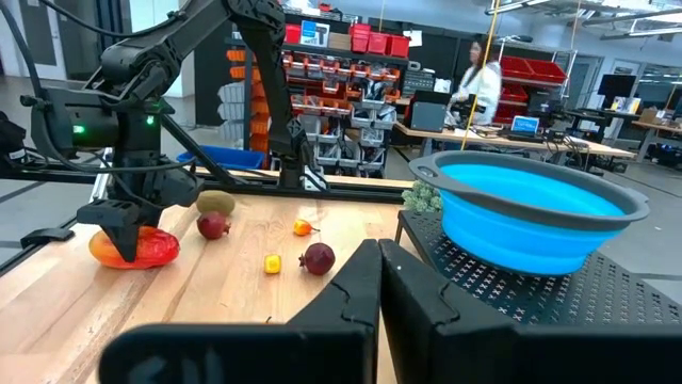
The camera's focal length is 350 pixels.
Which would be the incorrect pick if the instruction was 'take the one on the left in this view', the pomegranate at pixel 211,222 or the fruit at pixel 318,259?
[A] the pomegranate
[B] the fruit
[B] the fruit
Which side of the fruit at pixel 318,259, left or right from the camera's view, can a gripper come in from sideways with no risk of bumping the pomegranate?
[A] left
[B] right
[B] right
